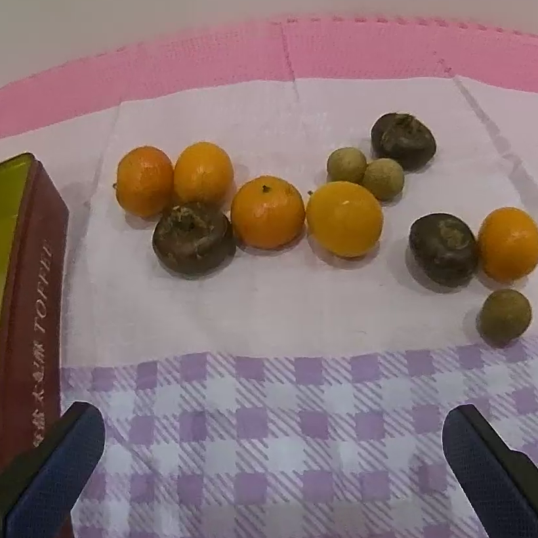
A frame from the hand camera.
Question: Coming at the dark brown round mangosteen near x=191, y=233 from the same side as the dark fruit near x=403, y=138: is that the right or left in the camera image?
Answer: right

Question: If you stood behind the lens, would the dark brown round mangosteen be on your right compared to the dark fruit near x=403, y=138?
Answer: no

